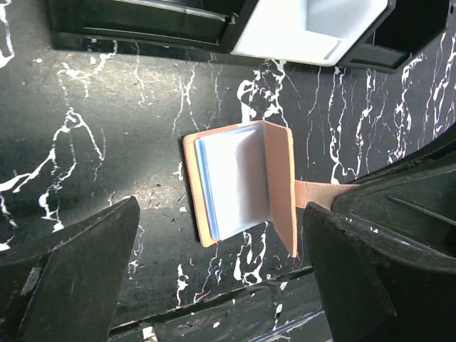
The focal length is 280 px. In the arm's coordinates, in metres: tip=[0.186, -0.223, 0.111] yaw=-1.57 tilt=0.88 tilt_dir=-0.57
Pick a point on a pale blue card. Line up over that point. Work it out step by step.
Pale blue card: at (231, 182)
Going straight down, the gripper lands at: (156, 179)
Gap right in the picture ≈ 0.064 m
Gap up in the picture ≈ -0.007 m
Picture right, in the arm's axes = (cos(yaw), sin(yaw)) = (cos(-1.57), sin(-1.57)) = (0.001, -1.000)
Picture up, in the arm's axes = (-sin(yaw), cos(yaw)) = (1.000, 0.001)
Move = gap right × picture right + gap up × picture up = 0.064 × (0.001, -1.000) + (-0.007) × (1.000, 0.001) = (-0.007, -0.064) m
Target = tip + move = (0.186, -0.223) + (-0.007, -0.064) = (0.179, -0.287) m
Distance to move = √((-0.007)² + (-0.064)²) = 0.064 m
Lined up before the move (within 0.02 m)? 0.064 ≥ 0.02, so no
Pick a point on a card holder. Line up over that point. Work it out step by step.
Card holder: at (278, 178)
Going straight down, the gripper lands at: (156, 179)
Gap right in the picture ≈ 0.090 m
Gap up in the picture ≈ -0.001 m
Picture right, in the arm's axes = (cos(yaw), sin(yaw)) = (cos(-1.57), sin(-1.57)) = (0.001, -1.000)
Picture up, in the arm's axes = (-sin(yaw), cos(yaw)) = (1.000, 0.001)
Move = gap right × picture right + gap up × picture up = 0.090 × (0.001, -1.000) + (-0.001) × (1.000, 0.001) = (-0.001, -0.090) m
Target = tip + move = (0.186, -0.223) + (-0.001, -0.090) = (0.185, -0.313) m
Distance to move = √((-0.001)² + (-0.090)²) = 0.090 m
Lined up before the move (within 0.02 m)? 0.090 ≥ 0.02, so no
